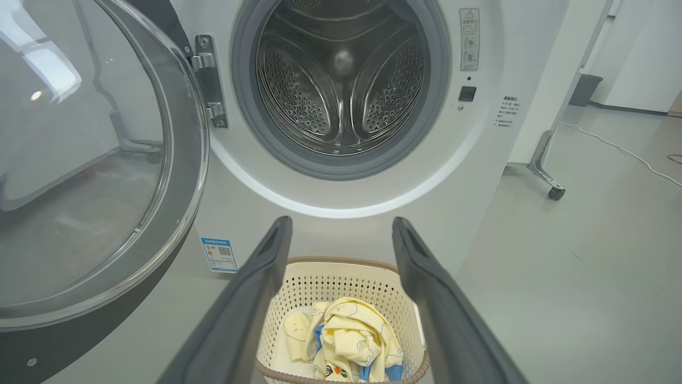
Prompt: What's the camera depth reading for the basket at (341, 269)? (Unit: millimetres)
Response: 527

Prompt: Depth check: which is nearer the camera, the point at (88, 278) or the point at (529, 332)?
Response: point at (88, 278)

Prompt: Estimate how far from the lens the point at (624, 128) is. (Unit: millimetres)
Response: 1887

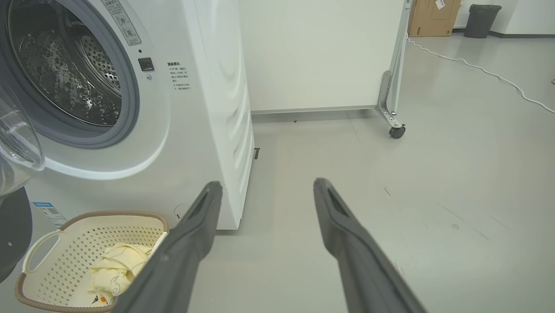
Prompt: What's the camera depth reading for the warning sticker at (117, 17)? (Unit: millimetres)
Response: 338

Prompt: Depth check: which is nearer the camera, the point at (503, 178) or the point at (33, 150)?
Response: point at (33, 150)

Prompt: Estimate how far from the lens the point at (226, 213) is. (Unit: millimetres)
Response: 576

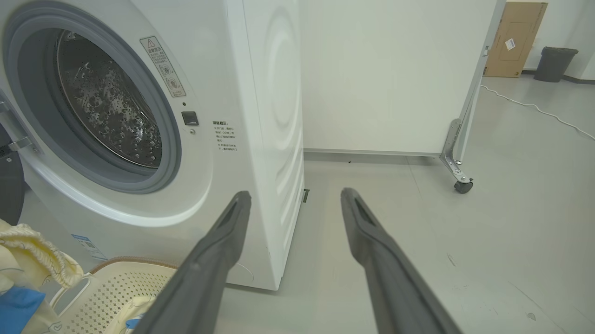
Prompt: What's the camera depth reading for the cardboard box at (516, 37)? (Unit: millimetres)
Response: 2045

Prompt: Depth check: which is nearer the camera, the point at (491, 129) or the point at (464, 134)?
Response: point at (464, 134)

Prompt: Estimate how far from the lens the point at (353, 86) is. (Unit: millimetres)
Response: 860

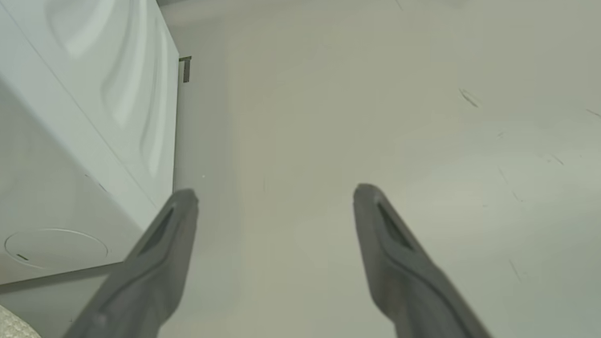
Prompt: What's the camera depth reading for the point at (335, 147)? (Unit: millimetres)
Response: 573

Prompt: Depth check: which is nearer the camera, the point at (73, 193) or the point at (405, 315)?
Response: point at (405, 315)

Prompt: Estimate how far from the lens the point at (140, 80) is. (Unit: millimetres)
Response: 490

